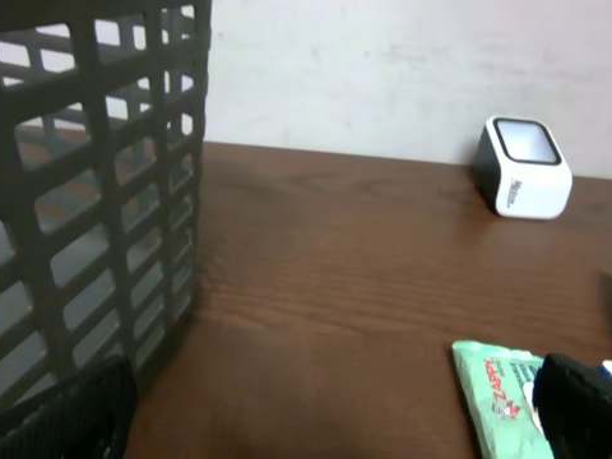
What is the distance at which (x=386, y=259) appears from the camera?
1.301 feet

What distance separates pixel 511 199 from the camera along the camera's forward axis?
1.529ft

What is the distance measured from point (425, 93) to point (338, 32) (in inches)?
5.56

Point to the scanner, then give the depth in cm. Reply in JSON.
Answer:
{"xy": [523, 167], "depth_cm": 45.2}

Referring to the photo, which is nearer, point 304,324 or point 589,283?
point 304,324

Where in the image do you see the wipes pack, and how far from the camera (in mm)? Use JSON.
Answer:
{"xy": [502, 395], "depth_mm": 249}

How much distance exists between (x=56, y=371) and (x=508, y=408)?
237 millimetres

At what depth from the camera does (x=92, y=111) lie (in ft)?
0.465

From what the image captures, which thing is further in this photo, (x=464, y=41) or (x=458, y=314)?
(x=464, y=41)

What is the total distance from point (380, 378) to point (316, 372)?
44 millimetres

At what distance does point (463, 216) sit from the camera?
47.5 centimetres

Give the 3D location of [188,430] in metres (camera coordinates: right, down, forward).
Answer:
(-0.069, 0.117, 0.245)

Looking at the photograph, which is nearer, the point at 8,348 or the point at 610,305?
the point at 8,348

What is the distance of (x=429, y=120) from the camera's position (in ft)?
1.883

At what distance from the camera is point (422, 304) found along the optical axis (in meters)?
0.347

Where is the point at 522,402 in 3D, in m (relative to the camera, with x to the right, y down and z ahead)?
(0.133, 0.106, 0.244)

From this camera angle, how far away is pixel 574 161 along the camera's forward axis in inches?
23.27

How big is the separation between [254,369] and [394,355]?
0.101 m

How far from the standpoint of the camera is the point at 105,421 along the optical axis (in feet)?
0.288
